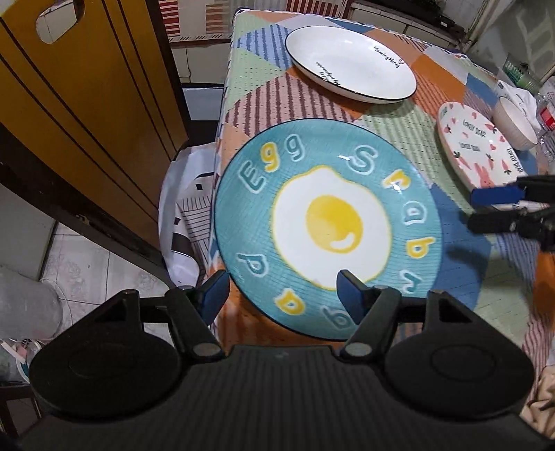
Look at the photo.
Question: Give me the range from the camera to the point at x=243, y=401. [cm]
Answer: Around 4.3 centimetres.

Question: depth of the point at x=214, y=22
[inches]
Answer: Around 38.4 inches.

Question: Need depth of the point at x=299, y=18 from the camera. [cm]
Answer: Around 42.0 centimetres.

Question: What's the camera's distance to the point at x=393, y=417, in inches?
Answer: Around 1.4 inches.

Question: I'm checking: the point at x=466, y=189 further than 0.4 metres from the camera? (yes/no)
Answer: No.

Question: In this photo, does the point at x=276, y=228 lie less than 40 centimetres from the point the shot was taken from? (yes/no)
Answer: Yes.

